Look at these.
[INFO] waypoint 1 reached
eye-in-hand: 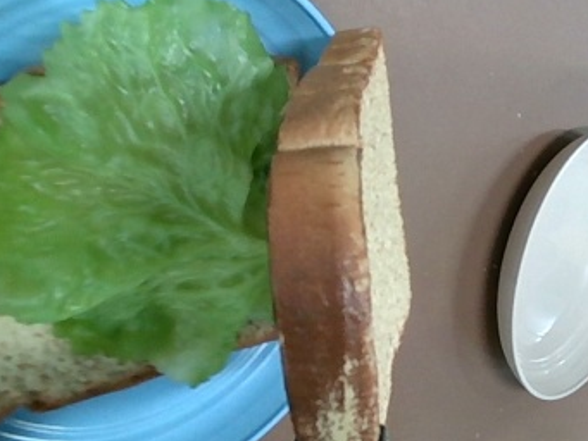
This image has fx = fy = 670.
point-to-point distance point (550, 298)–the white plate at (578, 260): 0.04 meters
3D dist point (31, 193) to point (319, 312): 0.10 meters
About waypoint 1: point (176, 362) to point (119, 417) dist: 0.07 meters
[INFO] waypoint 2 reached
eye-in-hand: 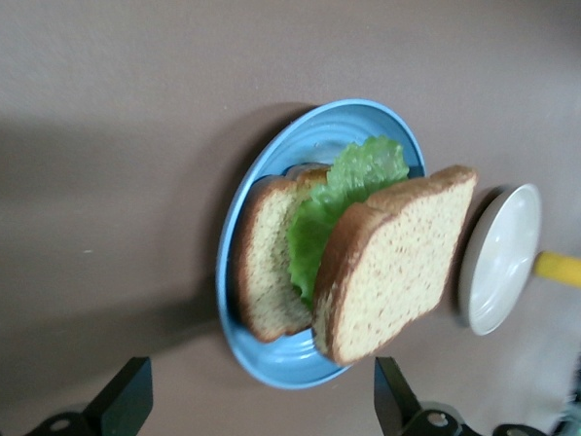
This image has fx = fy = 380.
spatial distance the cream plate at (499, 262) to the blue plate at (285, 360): 0.40 meters
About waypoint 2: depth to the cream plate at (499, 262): 0.53 meters
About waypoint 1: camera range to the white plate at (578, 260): 0.49 meters
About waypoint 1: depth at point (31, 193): 0.19 meters
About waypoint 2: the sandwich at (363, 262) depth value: 0.20 meters
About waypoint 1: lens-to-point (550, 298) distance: 0.47 meters
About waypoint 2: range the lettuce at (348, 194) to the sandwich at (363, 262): 0.05 meters
